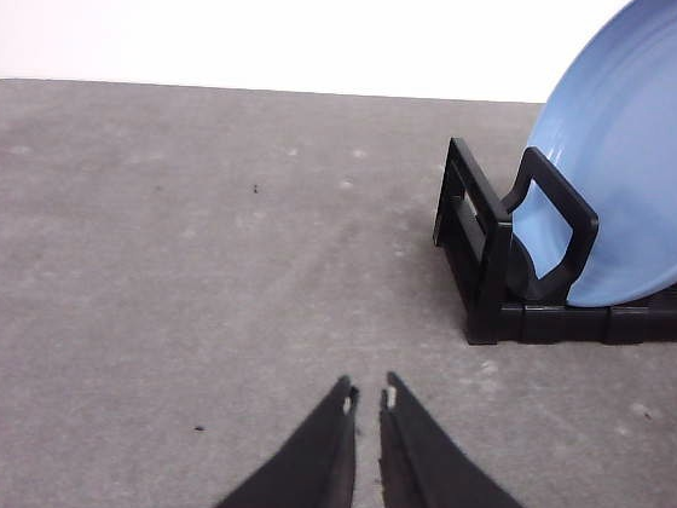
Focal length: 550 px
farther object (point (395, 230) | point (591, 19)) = point (591, 19)
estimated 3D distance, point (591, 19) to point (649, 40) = 37.4 cm
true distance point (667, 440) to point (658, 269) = 8.4 cm
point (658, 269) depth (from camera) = 27.0 cm
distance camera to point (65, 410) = 26.3 cm
